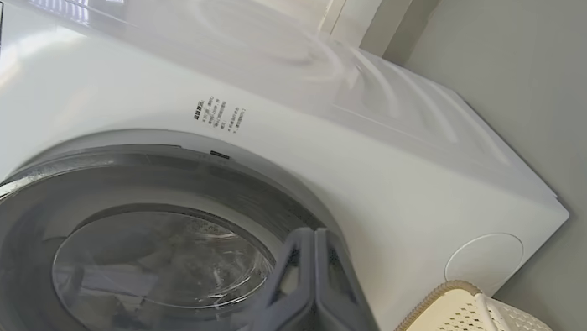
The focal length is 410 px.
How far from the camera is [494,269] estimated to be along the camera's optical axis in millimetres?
518

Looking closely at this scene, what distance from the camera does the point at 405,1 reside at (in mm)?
1047

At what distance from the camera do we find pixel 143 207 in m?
0.422

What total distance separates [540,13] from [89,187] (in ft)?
2.404

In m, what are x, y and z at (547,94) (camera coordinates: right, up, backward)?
(0.388, 0.107, -0.609)

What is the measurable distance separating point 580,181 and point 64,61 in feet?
1.957

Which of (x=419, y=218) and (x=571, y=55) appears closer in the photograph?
(x=419, y=218)

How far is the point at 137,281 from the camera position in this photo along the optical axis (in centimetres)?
53.1

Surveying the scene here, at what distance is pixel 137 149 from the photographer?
375 millimetres

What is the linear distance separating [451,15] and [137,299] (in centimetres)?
89.0

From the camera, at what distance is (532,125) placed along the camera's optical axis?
0.613 metres

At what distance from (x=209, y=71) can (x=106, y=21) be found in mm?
104

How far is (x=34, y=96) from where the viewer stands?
1.250ft

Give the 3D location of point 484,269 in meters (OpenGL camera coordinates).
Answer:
(0.249, -0.135, -0.518)

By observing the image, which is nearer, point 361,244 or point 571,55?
point 361,244

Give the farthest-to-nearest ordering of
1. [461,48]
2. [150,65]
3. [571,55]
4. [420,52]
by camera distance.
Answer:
[420,52], [461,48], [571,55], [150,65]

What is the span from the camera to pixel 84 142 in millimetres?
399

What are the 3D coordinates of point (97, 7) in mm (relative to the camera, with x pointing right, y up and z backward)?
(-184, 149, -393)

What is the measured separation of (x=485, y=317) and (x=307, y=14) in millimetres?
960

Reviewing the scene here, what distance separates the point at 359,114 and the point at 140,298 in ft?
1.250

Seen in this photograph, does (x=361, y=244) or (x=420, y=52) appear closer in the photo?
(x=361, y=244)

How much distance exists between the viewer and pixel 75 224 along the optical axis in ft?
1.434

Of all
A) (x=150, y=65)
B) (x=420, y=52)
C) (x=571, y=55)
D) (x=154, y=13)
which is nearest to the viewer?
(x=150, y=65)
